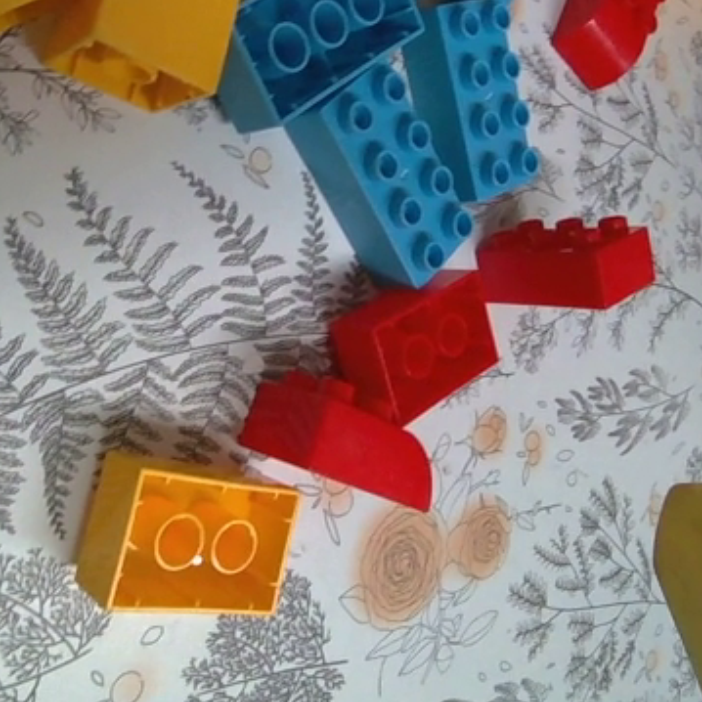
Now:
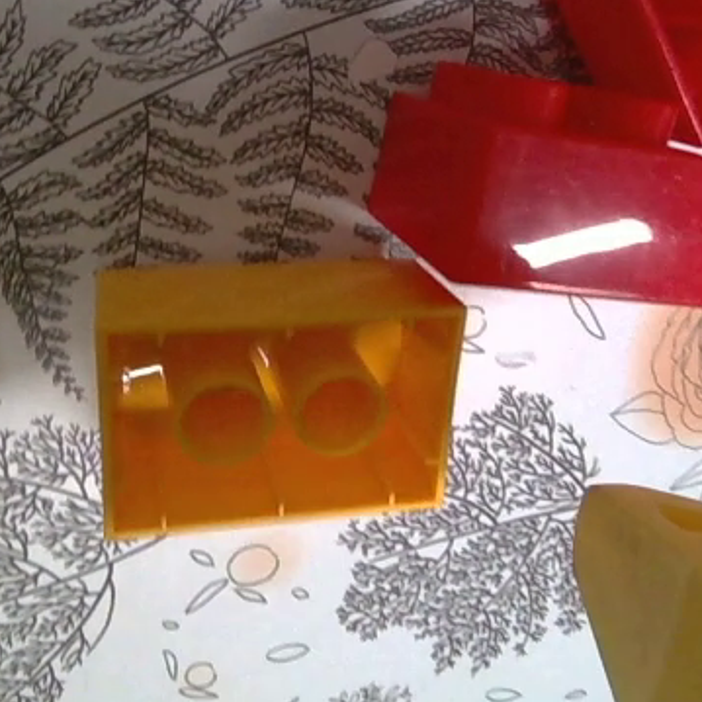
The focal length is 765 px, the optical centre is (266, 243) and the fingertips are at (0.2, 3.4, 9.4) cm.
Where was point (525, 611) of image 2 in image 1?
out of view
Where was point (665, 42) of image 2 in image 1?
[388, 378]
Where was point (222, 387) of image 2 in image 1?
[184, 518]
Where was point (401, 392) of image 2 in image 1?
[263, 539]
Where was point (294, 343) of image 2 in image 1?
[222, 498]
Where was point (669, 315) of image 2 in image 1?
[371, 534]
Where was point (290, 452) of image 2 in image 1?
[205, 569]
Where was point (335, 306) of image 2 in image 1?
[242, 481]
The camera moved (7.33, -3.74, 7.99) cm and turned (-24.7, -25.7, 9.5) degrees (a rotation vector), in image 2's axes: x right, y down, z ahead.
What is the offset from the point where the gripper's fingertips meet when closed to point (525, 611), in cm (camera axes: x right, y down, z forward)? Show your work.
In image 1: out of view, so can't triangulate
Estimated depth: about 15.2 cm
Right of the camera = (x - centre x) * depth / focal length = (525 - 266) * 15.2 / 765 = 5.1 cm
Down from the camera = (y - centre y) * depth / focal length = (611 - 243) * 15.2 / 765 = 7.3 cm
From the fingertips = (right, down, depth) - fingertips = (5.1, 7.3, 15.2) - (0.2, 3.4, 9.4) = (4.9, 3.9, 5.8) cm
Between the fingers? no
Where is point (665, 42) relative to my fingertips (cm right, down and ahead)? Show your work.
In image 1: (388, 378)
Lens distortion: small
With the camera's turn undone = (388, 378) rotated by (24.7, 25.7, -9.5) degrees = (807, -32)
Disparity in x = 807 - 665 = 142 px
Pixels from centre = 807 - 266 = 541 px
Depth = (focal length * move right - pixels from centre * move ahead) / disparity = (765 * 7.33 - 541 * 7.99) / 142 = (5607.45 - 4322.59) / 142 = 1284.86 / 142 = 9.0 cm
Right of the camera = (x - centre x) * depth / focal length = (665 - 266) * 9.0 / 765 = 4.7 cm
Down from the camera = (y - centre y) * depth / focal length = (42 - 243) * 9.0 / 765 = -2.4 cm
From the fingertips = (right, down, depth) - fingertips = (4.7, -2.4, 9.0) - (0.2, 3.4, 9.4) = (4.5, -5.8, -0.4) cm
Between the fingers? no
